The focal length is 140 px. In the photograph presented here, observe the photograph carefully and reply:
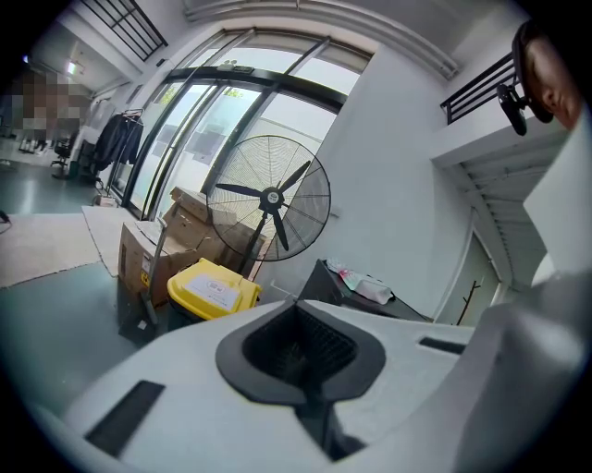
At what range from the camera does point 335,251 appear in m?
1.174

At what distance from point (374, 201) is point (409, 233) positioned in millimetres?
517

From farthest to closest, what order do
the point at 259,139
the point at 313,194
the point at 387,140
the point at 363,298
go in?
the point at 387,140, the point at 313,194, the point at 259,139, the point at 363,298

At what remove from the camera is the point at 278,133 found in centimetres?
142.7

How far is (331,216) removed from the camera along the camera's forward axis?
115.6 cm

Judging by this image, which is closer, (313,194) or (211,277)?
(211,277)

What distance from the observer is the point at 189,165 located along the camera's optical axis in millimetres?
1421

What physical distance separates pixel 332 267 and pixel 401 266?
101.5 cm

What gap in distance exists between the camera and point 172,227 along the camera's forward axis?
2.995 ft

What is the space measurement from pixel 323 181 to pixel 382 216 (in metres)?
0.698

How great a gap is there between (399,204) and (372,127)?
2.682 feet

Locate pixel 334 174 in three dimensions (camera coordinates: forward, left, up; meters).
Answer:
(1.129, -0.339, 0.527)

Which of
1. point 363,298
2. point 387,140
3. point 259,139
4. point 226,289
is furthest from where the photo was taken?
point 387,140

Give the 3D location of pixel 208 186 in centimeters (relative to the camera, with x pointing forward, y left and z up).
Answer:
(143.7, 101.8, 57.3)

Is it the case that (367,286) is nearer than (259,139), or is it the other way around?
(367,286)

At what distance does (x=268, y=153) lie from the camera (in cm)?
75.8

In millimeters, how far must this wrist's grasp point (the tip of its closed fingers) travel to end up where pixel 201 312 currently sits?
539

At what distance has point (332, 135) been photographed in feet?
3.611

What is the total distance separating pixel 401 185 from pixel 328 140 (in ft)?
2.723

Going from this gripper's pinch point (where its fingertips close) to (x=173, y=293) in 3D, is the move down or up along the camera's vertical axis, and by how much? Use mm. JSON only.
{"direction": "down", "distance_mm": 176}

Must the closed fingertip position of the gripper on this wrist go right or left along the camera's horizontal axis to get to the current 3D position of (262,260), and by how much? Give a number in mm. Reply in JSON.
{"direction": "left", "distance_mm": 221}

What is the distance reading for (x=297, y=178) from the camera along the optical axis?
0.831 m

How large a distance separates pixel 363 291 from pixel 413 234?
1.204m

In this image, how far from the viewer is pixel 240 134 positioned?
1.381 m

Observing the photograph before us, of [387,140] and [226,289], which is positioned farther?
[387,140]

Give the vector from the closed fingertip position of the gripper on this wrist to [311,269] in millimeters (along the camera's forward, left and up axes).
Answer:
(1052, -128, -243)

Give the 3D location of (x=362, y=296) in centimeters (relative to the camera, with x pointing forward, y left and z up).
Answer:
(48.1, -25.7, -23.7)
